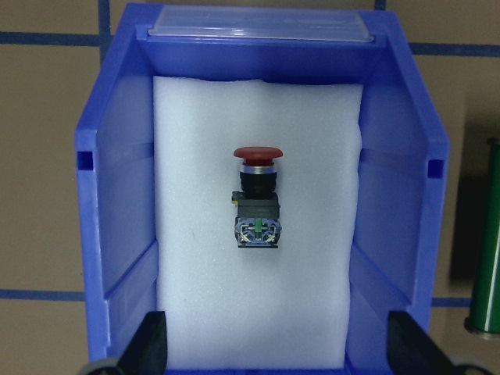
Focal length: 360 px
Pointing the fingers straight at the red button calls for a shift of 1 centimetre left and 7 centimetres up.
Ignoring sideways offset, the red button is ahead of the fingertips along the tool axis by 11 centimetres.
